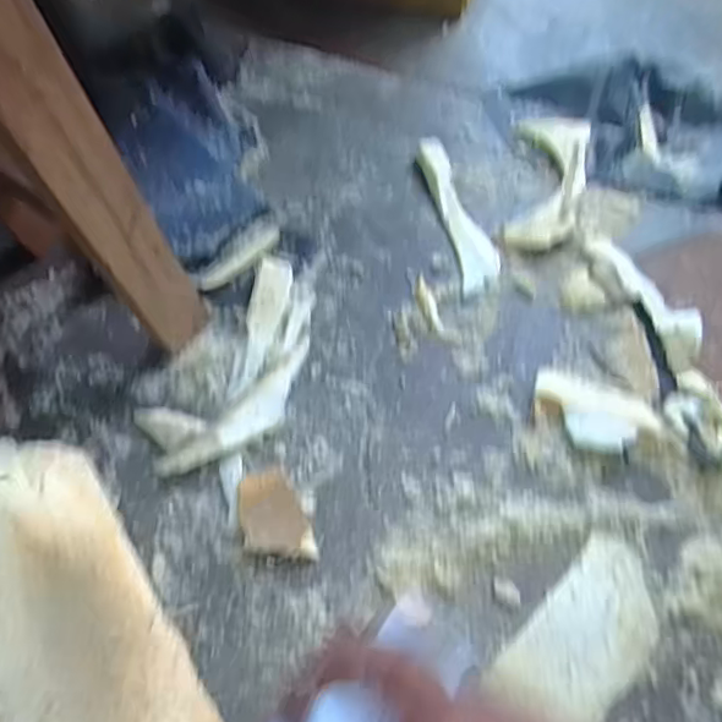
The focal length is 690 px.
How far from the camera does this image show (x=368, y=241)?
29.83 inches

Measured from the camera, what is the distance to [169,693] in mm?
274

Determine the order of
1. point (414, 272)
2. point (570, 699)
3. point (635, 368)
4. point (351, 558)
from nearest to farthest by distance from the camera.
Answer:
1. point (570, 699)
2. point (351, 558)
3. point (635, 368)
4. point (414, 272)

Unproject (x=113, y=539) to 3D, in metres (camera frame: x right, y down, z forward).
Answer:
(-0.115, 0.083, 0.319)

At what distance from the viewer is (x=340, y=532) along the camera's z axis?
0.572m

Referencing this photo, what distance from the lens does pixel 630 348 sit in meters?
0.676

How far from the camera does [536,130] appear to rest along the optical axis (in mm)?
838

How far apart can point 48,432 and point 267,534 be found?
0.747 ft

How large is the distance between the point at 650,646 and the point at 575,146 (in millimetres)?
547

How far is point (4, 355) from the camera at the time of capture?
2.171ft

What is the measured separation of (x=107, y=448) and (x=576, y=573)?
414 millimetres

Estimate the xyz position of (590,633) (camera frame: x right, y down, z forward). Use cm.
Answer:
(17.5, 20.8, 52.5)

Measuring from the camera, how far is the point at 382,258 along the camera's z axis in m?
0.743

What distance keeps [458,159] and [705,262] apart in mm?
299

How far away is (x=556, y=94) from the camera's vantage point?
0.878 meters

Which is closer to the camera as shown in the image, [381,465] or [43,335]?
[381,465]

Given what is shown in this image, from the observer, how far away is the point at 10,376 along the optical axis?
2.134ft

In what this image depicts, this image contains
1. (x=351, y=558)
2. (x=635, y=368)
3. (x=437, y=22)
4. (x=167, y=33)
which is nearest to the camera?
(x=351, y=558)

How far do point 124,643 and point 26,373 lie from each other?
1.459 ft

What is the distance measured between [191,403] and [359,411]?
15.6 centimetres

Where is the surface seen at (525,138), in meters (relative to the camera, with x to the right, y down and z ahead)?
(0.201, -0.271, 0.839)

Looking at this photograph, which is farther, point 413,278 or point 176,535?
point 413,278
